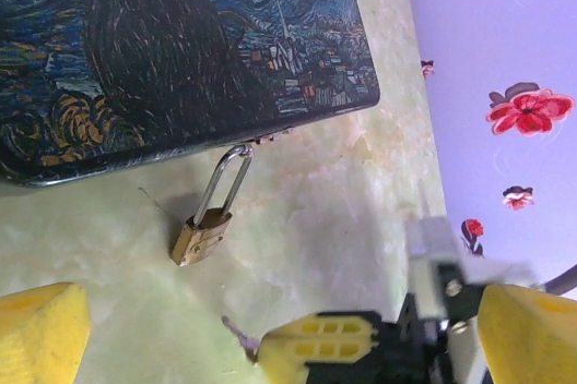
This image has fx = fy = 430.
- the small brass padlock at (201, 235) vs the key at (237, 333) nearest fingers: small brass padlock
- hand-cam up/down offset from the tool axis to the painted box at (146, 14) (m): 0.043 up
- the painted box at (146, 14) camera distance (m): 0.134
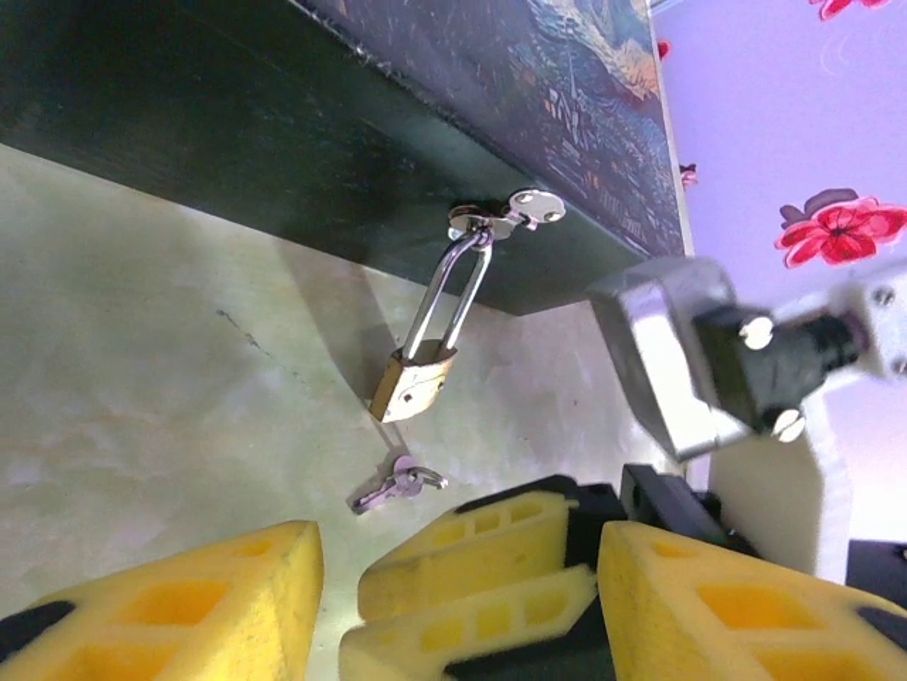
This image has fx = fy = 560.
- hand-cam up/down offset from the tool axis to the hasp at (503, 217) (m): 0.023 up
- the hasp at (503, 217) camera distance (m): 0.167
